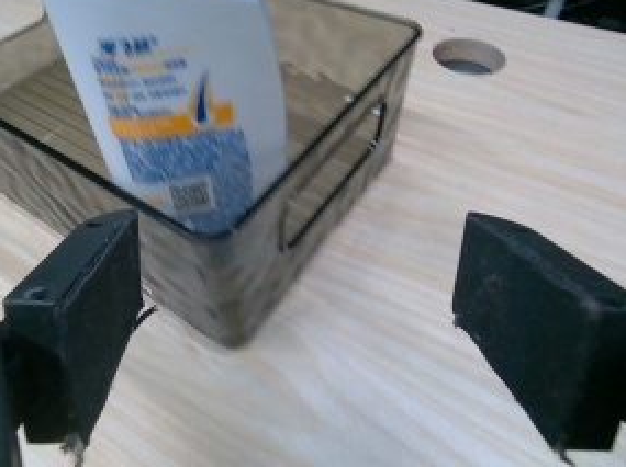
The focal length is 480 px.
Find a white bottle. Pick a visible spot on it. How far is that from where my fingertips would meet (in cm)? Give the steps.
Where the fingertips would meet: at (289, 231), depth ≈ 11.2 cm
White bottle: at (154, 3), depth ≈ 11.0 cm
Forward = object depth − fingertip depth = 11.0 − 11.2 = -0.2 cm
Right of the fingertips ≈ -3.1 cm
Down from the fingertips ≈ -5.3 cm
Distance = √(forward² + right² + down²) = √((-0.2)² + (-3.1)² + (-5.3)²) = 6.1 cm
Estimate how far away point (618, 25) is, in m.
1.55
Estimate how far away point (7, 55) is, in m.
0.33
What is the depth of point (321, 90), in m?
0.29
